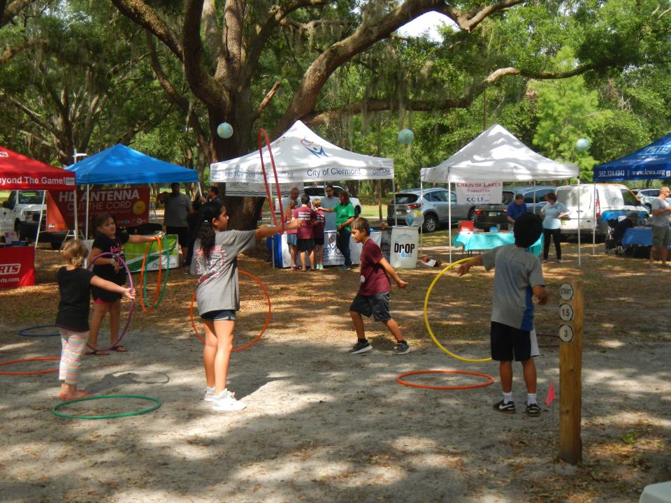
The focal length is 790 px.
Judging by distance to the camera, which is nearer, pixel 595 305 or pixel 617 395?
pixel 617 395

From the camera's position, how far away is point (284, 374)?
7.85 meters

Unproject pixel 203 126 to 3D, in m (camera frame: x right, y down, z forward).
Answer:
(-6.35, -5.98, 37.88)

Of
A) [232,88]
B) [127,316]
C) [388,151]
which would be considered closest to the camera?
[127,316]

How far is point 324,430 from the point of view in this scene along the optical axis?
597cm

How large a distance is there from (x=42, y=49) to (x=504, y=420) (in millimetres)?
22757

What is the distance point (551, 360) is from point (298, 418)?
3237 millimetres

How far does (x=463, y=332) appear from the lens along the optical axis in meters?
10.0

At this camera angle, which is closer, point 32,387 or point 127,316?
point 32,387

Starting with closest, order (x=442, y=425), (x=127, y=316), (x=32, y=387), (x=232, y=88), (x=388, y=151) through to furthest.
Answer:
1. (x=442, y=425)
2. (x=32, y=387)
3. (x=127, y=316)
4. (x=232, y=88)
5. (x=388, y=151)

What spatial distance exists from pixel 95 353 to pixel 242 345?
5.48 ft

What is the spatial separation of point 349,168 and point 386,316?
26.5 ft

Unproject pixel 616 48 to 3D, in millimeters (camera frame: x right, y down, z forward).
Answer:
(6962, -5037, 19594)

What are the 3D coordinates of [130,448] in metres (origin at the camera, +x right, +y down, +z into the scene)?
(-1.45, 1.40, 5.59)

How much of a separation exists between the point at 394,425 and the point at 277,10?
1570cm

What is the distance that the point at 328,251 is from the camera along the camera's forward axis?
17.4 metres

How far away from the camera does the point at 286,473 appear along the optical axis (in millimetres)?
5074

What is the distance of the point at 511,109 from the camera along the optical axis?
151 feet

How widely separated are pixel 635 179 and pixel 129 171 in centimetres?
1079

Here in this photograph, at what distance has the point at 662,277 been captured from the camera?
15.2 meters

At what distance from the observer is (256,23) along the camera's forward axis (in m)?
20.4

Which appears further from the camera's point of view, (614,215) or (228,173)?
(614,215)

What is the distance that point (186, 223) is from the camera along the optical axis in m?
17.5
